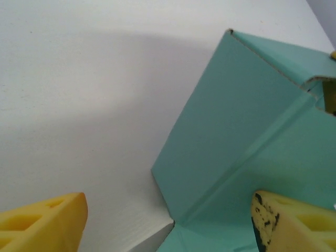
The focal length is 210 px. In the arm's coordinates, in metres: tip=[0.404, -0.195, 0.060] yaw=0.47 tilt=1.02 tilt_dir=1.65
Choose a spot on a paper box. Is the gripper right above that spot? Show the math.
Paper box: at (236, 136)
Going straight down, the gripper lands at: (131, 208)
Offset right in the image ~ 0.006 m
Offset up in the image ~ 0.021 m
Image right, in the arm's axes = (cos(yaw), sin(yaw)) = (cos(0.47), sin(0.47)) = (0.892, 0.453)
Image up, in the arm's axes = (-sin(yaw), cos(yaw)) = (-0.453, 0.892)
Move = offset right * image right + offset up * image up = 0.006 * (0.892, 0.453) + 0.021 * (-0.453, 0.892) = (-0.004, 0.021) m
Goal = tip + move = (0.404, -0.195) + (-0.004, 0.021) = (0.400, -0.174) m
Length of the move = sqrt((-0.004)**2 + 0.021**2) = 0.021 m
Lined up (within 0.02 m)? 0.021 >= 0.02, so no
